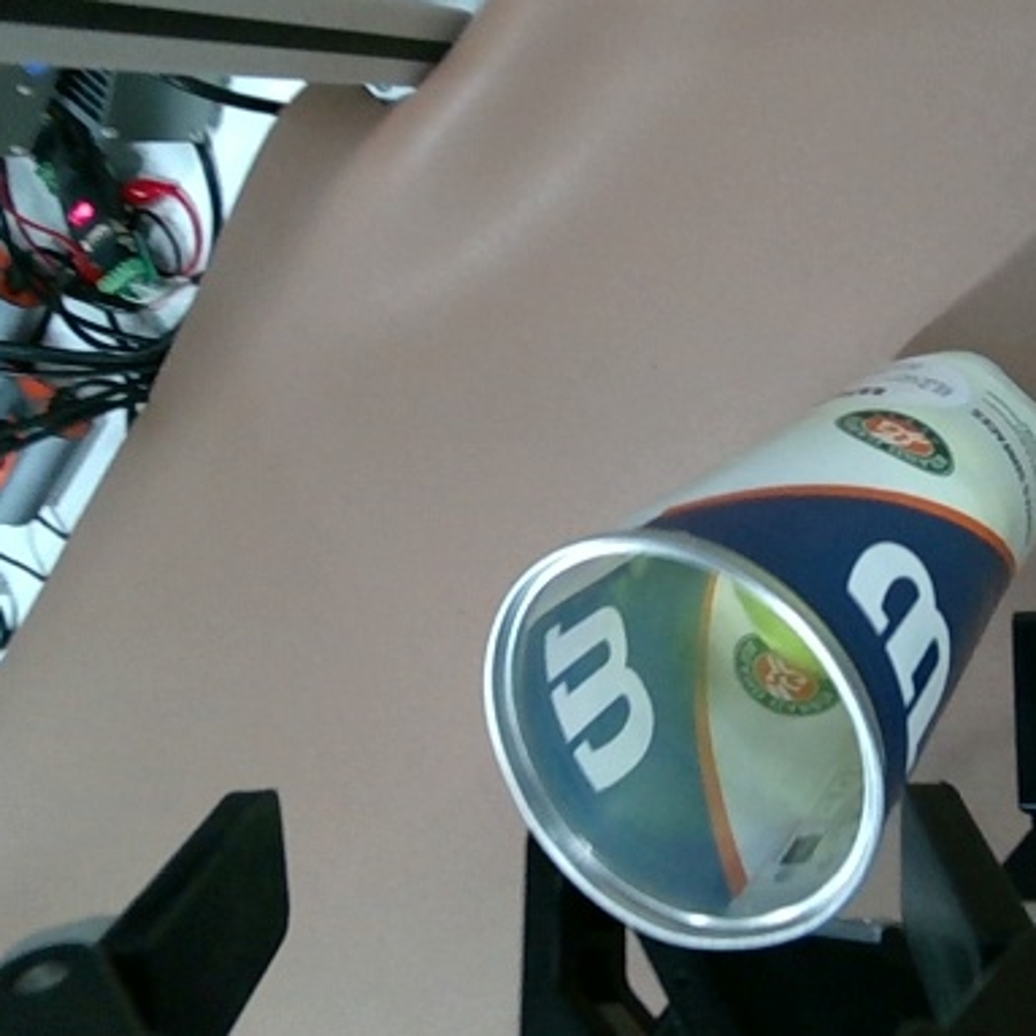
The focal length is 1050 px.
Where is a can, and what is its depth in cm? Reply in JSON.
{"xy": [720, 677], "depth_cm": 20.5}
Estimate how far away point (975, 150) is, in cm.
33.2
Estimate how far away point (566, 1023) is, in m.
0.202
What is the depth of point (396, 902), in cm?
55.4
